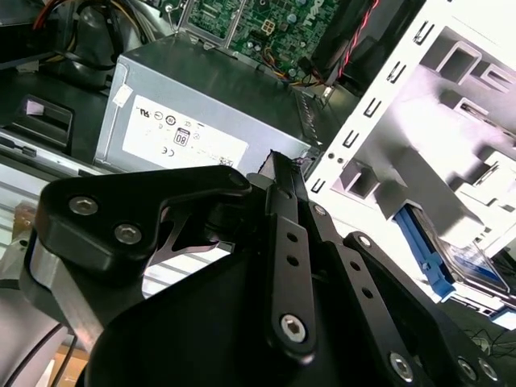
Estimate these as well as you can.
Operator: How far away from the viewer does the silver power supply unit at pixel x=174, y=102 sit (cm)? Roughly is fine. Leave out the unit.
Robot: 20
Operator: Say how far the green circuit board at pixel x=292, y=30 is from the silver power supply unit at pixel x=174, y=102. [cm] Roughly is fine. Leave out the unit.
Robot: 16
